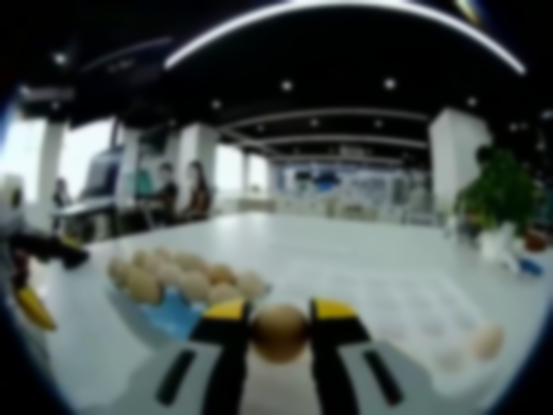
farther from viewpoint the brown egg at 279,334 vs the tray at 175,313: the tray
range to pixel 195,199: 223 cm
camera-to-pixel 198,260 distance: 25 cm
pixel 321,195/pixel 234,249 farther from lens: pixel 321,195
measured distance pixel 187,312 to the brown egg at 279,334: 13 cm
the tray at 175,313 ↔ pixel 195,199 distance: 232 cm
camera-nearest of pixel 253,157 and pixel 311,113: pixel 311,113
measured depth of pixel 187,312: 15 cm
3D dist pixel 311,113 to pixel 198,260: 431 cm
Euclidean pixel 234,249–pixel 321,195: 267 cm
